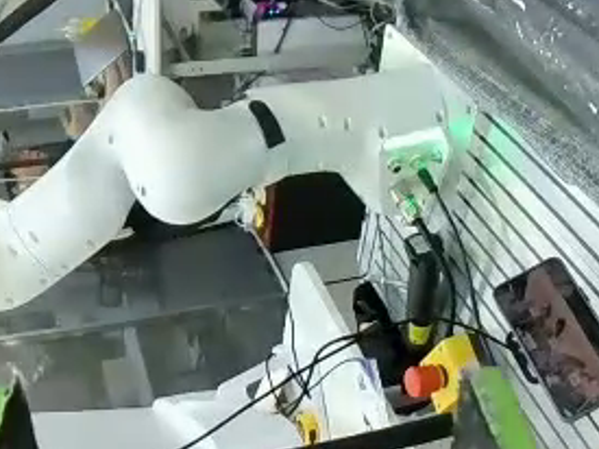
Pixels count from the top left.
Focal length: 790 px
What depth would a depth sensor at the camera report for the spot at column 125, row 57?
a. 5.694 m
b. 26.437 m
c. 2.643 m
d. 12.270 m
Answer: c
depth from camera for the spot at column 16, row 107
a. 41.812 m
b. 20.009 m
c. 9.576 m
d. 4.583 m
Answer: d
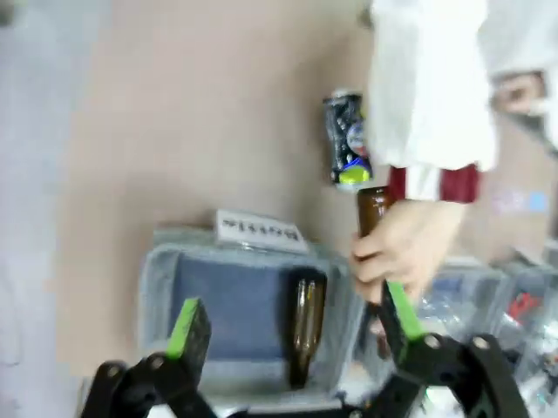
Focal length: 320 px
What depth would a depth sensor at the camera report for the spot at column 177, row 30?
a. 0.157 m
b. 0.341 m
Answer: b
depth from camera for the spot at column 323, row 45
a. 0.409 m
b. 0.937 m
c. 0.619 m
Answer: a
